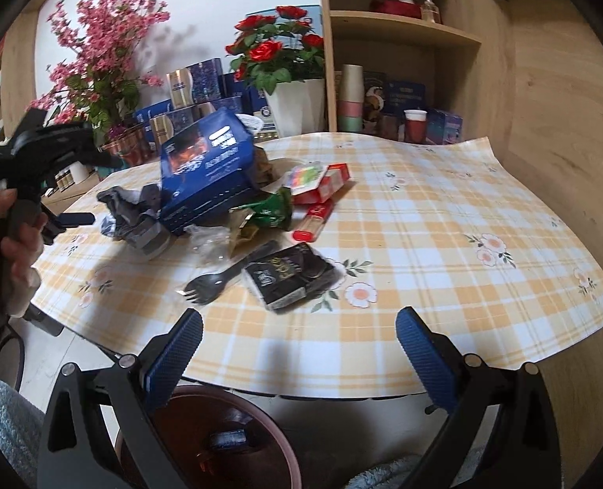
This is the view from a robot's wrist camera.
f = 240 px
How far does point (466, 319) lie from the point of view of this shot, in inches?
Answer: ~6 in.
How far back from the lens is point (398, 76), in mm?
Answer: ~683 mm.
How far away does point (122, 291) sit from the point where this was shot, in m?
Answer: ~0.20 m.
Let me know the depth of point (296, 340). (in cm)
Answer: ~16 cm.
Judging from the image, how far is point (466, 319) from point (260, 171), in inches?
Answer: ~11 in.
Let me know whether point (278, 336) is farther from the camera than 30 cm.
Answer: No.
